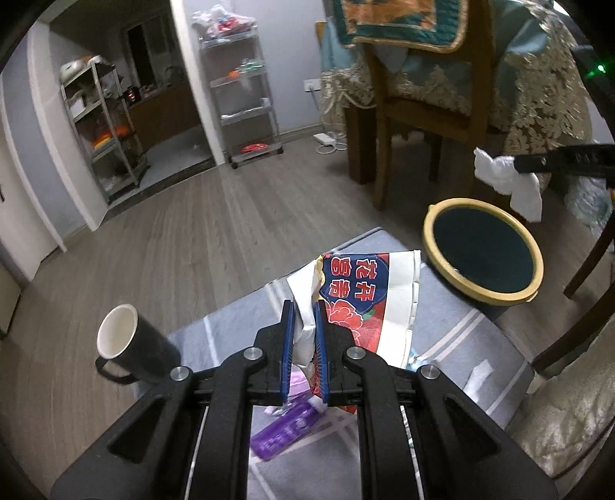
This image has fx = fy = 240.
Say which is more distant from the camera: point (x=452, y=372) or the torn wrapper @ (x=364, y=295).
Point (x=452, y=372)
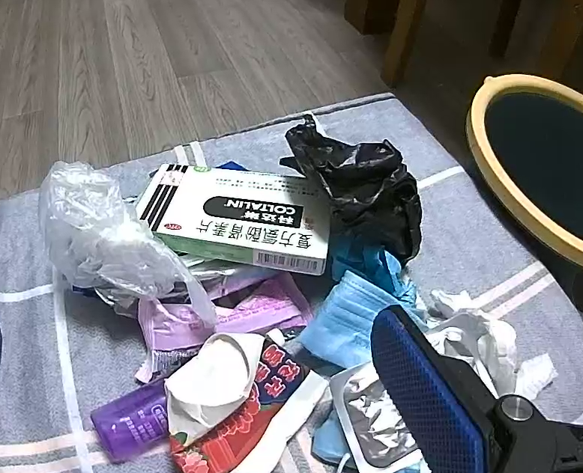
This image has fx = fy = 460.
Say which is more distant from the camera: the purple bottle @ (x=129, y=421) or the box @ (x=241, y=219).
The box
